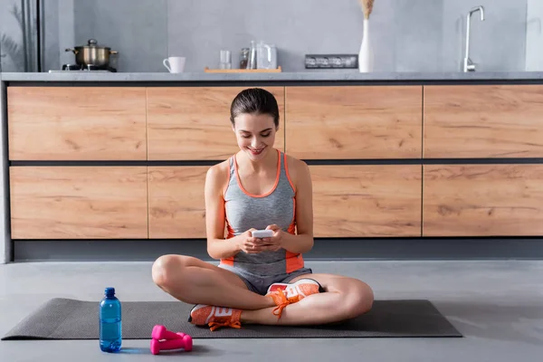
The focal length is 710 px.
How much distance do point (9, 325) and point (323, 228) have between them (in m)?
1.62

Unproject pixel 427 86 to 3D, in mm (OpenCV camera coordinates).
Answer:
(749, -454, 3387)

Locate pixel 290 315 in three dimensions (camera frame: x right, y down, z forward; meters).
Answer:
(0.06, 0.41, 2.14)

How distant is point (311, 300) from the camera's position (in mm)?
2129

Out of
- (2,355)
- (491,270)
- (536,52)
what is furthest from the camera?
(536,52)

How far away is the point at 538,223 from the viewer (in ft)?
11.3

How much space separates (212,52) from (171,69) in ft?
1.28

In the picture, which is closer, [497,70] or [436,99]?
[436,99]

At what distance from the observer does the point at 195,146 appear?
3408 millimetres

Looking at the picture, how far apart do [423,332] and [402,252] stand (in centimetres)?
142

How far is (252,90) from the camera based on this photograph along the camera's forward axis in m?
2.15

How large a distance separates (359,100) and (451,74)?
0.45 metres

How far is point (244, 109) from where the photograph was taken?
2107mm

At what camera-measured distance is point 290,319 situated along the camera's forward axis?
2141 mm

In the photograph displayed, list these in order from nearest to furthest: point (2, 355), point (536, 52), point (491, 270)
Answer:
1. point (2, 355)
2. point (491, 270)
3. point (536, 52)

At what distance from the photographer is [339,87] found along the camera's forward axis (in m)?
3.39

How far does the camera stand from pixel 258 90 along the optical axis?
7.08 feet

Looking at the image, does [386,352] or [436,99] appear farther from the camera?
[436,99]

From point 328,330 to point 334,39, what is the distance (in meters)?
2.33

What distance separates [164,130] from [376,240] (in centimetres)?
117

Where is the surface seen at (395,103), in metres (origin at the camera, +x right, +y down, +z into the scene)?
(0.60, -0.37, 3.39)

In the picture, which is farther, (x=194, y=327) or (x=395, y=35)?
(x=395, y=35)

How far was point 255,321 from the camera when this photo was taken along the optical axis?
217 cm
